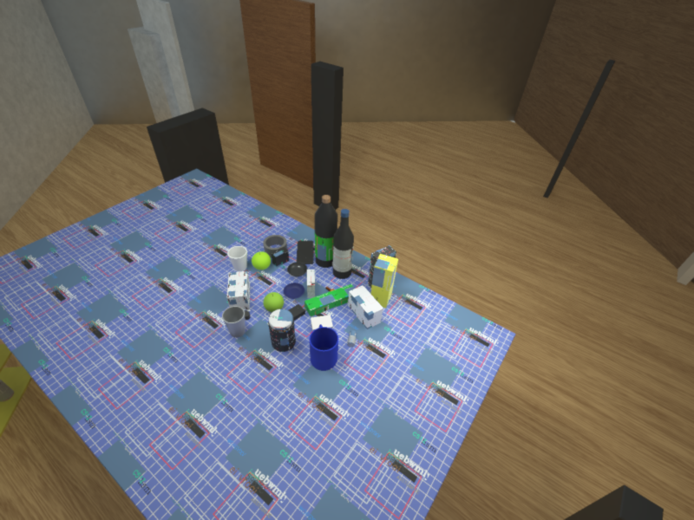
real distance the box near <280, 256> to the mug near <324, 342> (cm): 43
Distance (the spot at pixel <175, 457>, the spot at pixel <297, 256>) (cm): 82
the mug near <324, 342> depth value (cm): 122
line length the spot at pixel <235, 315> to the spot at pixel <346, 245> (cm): 45
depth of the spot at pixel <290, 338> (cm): 118
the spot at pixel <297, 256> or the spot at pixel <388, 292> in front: spot at pixel <388, 292>
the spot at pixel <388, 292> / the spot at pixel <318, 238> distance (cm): 34
